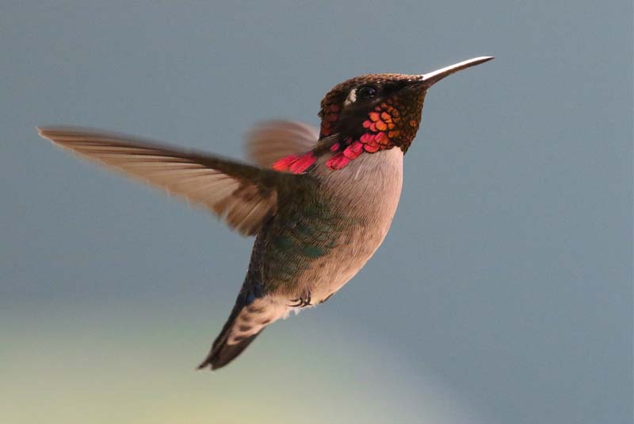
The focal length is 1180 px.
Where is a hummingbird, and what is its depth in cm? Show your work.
Pixel: (291, 193)
Edges: (53, 142), (490, 56)
Span in pixels = sqrt((490 - 53)^2 + (142 - 56)^2) = 445 px
Actual span: about 5.5 cm
Depth = focal length * actual span / span in pixels = 1180 * 5.5 / 445 = 14.6 cm
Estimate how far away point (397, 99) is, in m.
0.140
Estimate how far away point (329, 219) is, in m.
0.146
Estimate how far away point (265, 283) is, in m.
0.156
